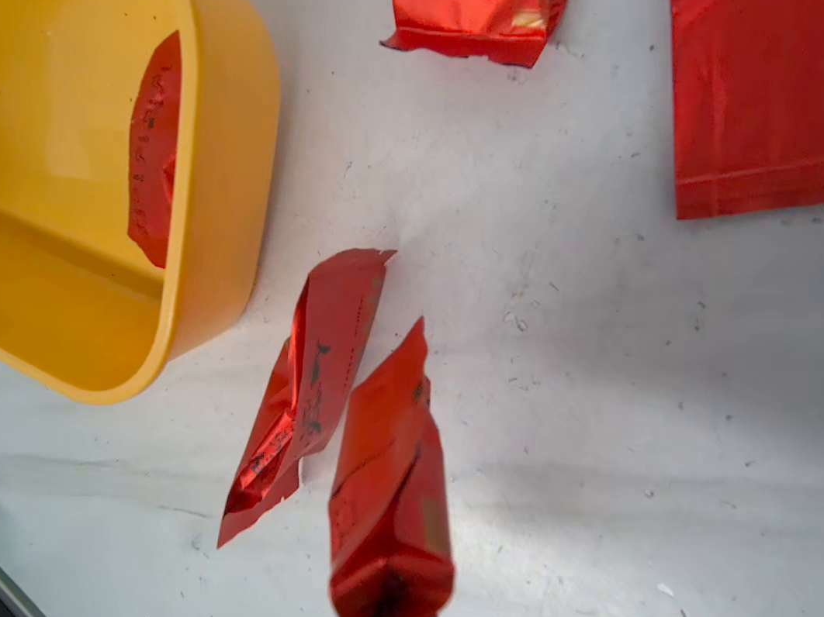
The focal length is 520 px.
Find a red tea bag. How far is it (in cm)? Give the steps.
Location: (310, 381)
Endpoints: (259, 518), (360, 250)
Size in pixels = sqrt((360 - 259)**2 + (518 - 250)**2) = 286 px
Real size ~ 9.4 cm
Distance = focal length * real size / size in pixels = 520 * 9.4 / 286 = 17.1 cm
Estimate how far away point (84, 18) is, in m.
0.26
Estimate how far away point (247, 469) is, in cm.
17.1
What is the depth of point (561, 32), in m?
0.17
